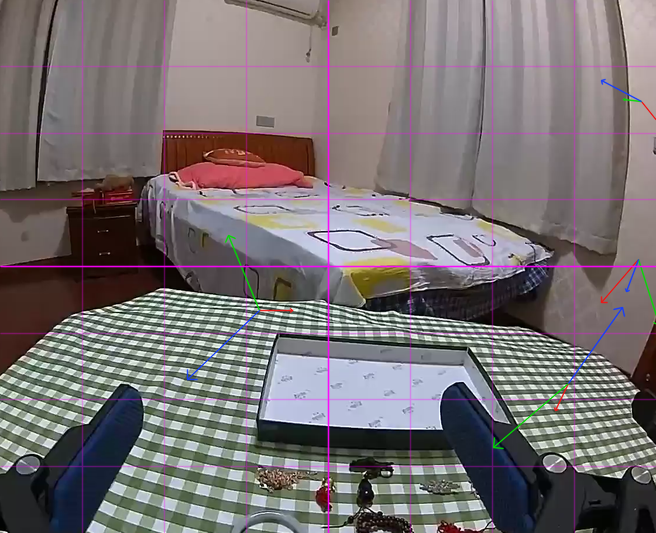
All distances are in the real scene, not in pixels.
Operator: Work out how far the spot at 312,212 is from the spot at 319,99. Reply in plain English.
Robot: 1.96 metres or so.
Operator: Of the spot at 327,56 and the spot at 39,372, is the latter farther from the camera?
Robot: nope
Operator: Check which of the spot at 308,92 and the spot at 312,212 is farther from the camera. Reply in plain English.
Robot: Farther: the spot at 308,92
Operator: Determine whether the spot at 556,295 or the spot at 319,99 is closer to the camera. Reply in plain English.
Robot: The spot at 556,295 is closest.
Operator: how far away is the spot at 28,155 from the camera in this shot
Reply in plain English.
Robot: The spot at 28,155 sits about 1.61 metres away.
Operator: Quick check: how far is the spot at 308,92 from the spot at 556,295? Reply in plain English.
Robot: Around 2.58 metres, point to point.
